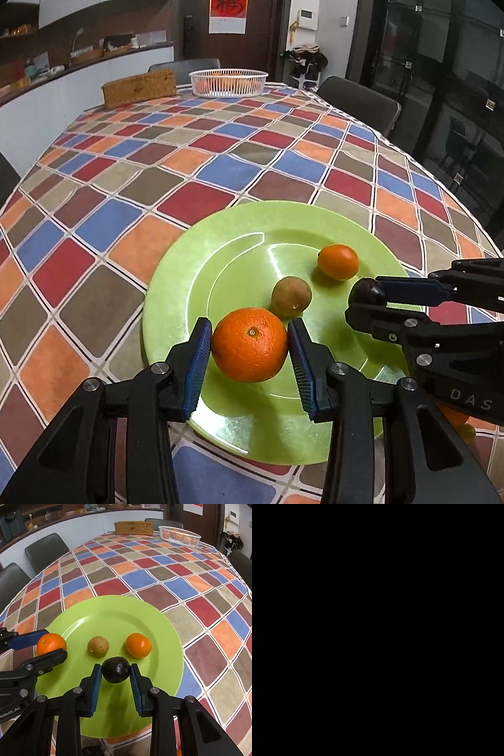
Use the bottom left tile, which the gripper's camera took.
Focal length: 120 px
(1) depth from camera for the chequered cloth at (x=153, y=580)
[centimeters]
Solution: 27.0
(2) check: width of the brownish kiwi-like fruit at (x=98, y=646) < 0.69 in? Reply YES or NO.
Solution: NO
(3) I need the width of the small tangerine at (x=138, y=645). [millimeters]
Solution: 35
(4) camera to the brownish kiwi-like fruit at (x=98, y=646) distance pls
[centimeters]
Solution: 15.7
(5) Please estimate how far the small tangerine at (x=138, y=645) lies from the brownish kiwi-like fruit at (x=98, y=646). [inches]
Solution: 2.0
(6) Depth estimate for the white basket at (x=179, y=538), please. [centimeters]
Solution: 45.8
